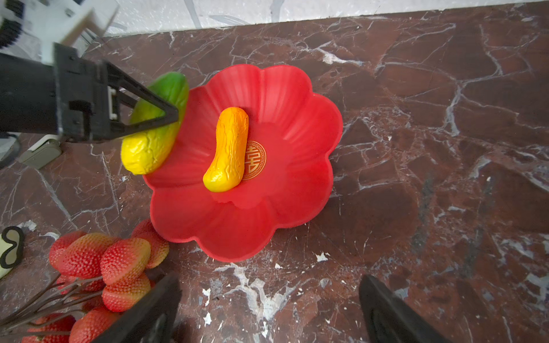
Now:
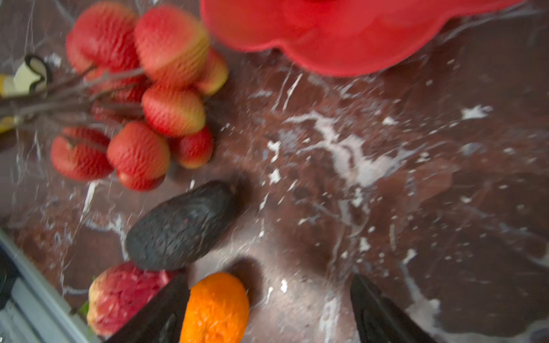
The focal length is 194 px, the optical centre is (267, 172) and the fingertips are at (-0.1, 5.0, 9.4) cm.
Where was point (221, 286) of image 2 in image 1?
out of view
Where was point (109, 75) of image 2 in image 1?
[79, 280]
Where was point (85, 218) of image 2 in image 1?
out of view
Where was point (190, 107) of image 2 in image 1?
[136, 291]
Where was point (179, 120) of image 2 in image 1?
[129, 301]
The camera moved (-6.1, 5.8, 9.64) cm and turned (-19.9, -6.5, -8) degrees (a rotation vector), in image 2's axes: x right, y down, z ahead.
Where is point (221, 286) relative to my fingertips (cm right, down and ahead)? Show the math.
Match in image 1: out of view, so can't triangulate
Depth by eye ≈ 13.7 cm
Right of the camera ≈ -3.2 cm
Down from the camera ≈ 7.6 cm
From the fingertips = (right, down, depth) − fingertips = (-3.2, 7.6, 13.7) − (-0.1, 5.0, 9.4) = (-3.1, 2.6, 4.3) cm
Between the fingers? no
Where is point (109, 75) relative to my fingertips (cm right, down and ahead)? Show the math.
Match in image 1: (79, 280)
Lens distortion: small, but non-square pixels can throw off triangulation
Depth by eye ≈ 12.1 cm
Right of the camera ≈ -9.9 cm
Down from the camera ≈ -5.7 cm
From the fingertips = (right, down, depth) − fingertips = (-9.9, -5.7, 12.1) − (-0.1, 5.0, 9.4) = (-9.8, -10.7, 2.7) cm
Between the fingers? no
